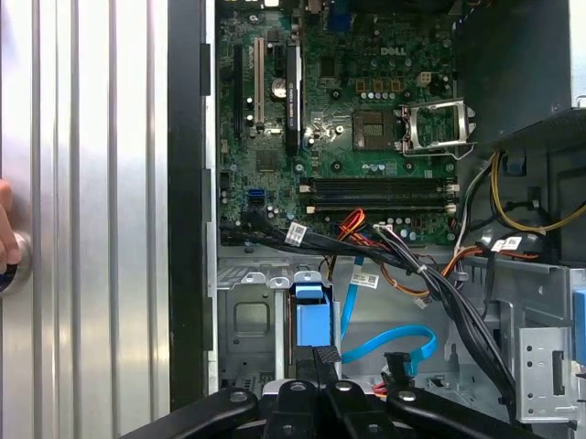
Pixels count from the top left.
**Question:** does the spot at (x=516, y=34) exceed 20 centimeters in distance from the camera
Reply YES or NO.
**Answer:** YES.

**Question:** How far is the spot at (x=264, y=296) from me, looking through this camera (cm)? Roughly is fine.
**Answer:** 38 centimeters.

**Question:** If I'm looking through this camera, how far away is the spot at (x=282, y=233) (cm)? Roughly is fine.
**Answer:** 30 centimeters.

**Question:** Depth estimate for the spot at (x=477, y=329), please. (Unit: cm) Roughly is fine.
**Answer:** 28 centimeters.

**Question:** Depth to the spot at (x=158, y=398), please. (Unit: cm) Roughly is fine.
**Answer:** 38 centimeters.

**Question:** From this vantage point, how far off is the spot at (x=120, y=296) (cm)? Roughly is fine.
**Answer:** 38 centimeters.

